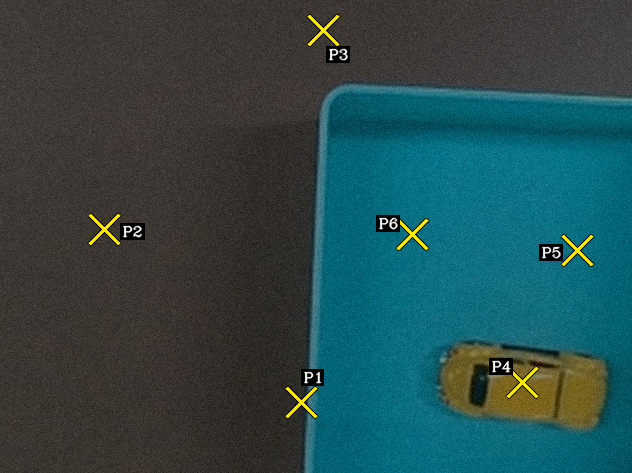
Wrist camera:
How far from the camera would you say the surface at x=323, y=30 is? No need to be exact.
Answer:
about 59 cm
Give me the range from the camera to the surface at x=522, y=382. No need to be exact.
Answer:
about 57 cm
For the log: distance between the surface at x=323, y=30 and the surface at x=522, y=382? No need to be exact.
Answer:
about 25 cm
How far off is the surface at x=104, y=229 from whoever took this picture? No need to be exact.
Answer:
about 59 cm
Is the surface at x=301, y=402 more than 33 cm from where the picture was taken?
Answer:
yes
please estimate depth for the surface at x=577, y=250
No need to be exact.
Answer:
about 60 cm
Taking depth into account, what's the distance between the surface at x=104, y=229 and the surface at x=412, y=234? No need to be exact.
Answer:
about 20 cm
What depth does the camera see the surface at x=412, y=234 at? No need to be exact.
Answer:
about 60 cm
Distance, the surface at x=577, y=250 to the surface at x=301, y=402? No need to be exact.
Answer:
about 20 cm
